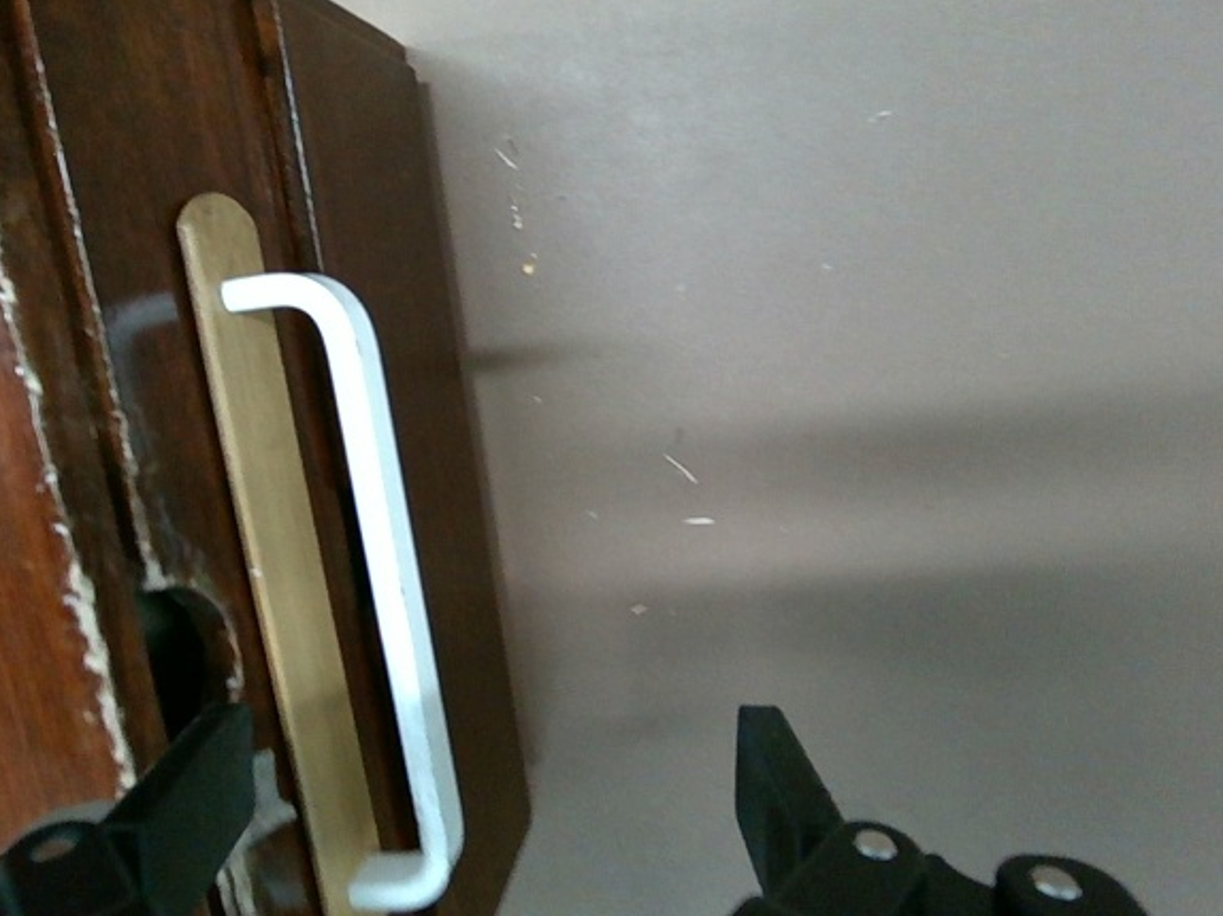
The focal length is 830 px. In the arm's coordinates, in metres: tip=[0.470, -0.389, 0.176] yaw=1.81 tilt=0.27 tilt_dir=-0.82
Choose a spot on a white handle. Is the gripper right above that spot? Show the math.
White handle: at (397, 882)
Spot straight below the gripper: (628, 468)
Gap right in the image ≈ -0.032 m
Gap up in the image ≈ -0.060 m
Image right, in the arm's axes = (cos(yaw), sin(yaw)) = (cos(1.81), sin(1.81)) = (-0.237, 0.972)
Image up, in the arm's axes = (-sin(yaw), cos(yaw)) = (-0.972, -0.237)
Move = gap right * image right + gap up * image up = -0.032 * (-0.237, 0.972) + (-0.060) * (-0.972, -0.237) = (0.066, -0.017) m
New position = tip + move = (0.470, -0.389) + (0.066, -0.017) = (0.536, -0.406) m
Length of the move = sqrt(0.066^2 + (-0.017)^2) = 0.068 m
Lined up (within 0.02 m)? 0.068 >= 0.02, so no
